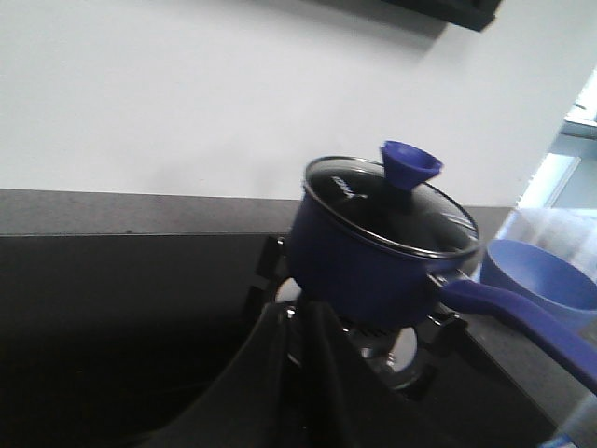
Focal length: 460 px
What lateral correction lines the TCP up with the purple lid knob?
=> 3.6 inches right
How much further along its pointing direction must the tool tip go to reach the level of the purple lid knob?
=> 10.2 inches
